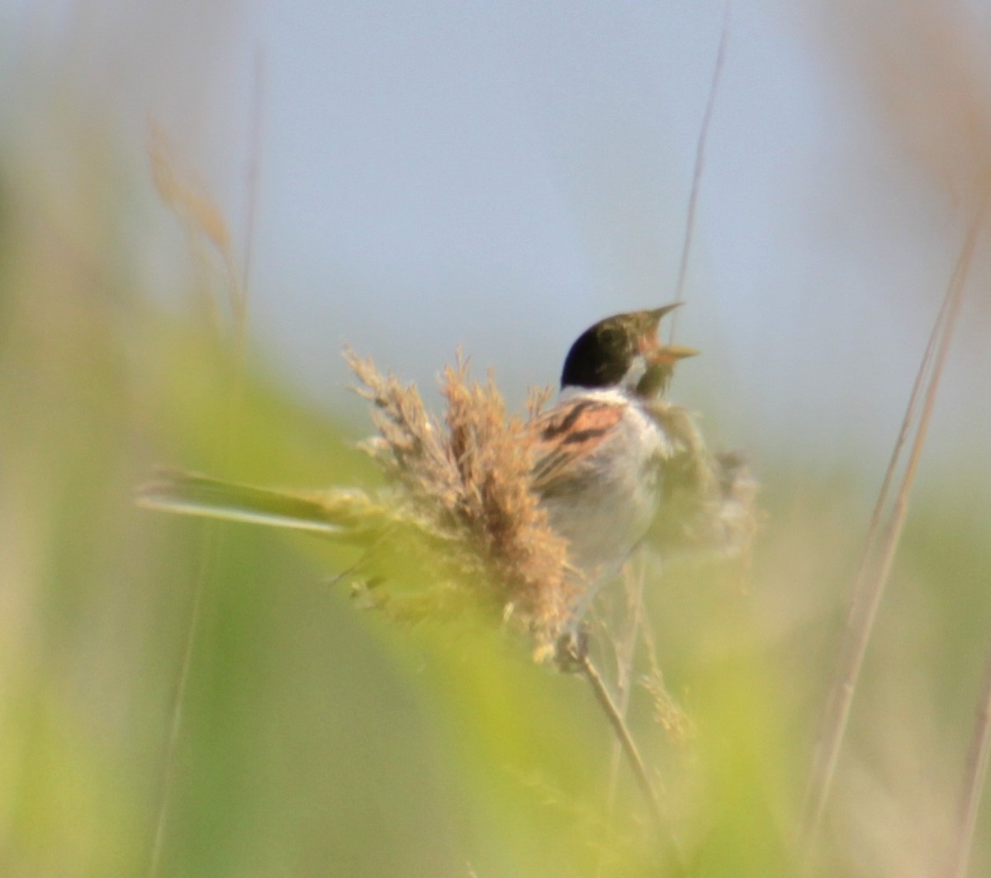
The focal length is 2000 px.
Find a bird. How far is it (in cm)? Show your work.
Location: (575, 466)
Opposite edges: (139, 501), (738, 456)
Size in the image = sqrt((738 - 139)^2 + (501 - 456)^2) = 601 px
Actual size: about 14.5 cm
Distance = focal length * actual size / size in the image = 2000 * 14.5 / 601 = 48.3 cm
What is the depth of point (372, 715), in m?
0.482
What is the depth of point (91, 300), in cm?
29.5
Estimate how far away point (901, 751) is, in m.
0.370
